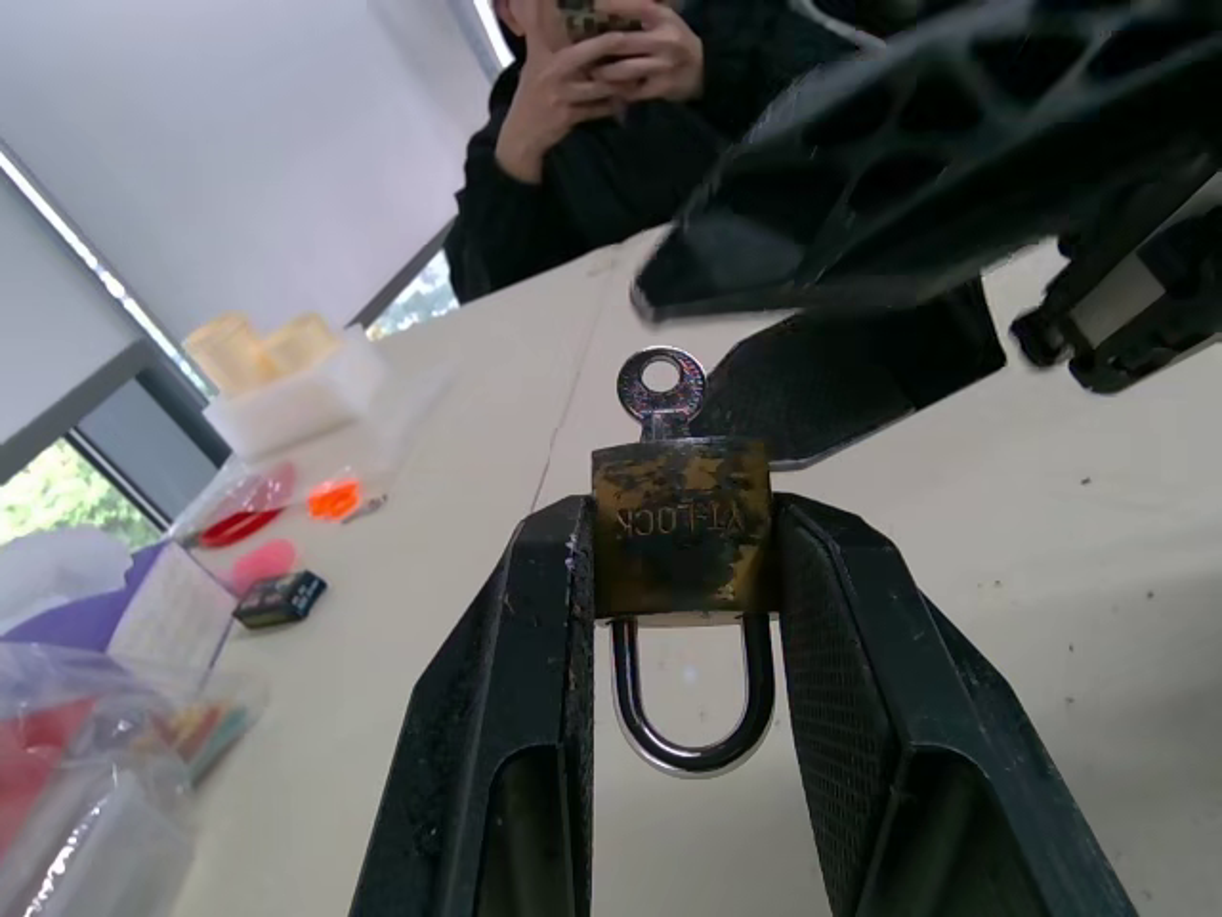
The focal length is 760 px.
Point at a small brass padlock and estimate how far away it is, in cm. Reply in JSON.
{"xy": [680, 501], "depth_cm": 9.4}
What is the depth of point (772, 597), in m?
0.091
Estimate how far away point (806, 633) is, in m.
0.081
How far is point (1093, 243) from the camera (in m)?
0.106
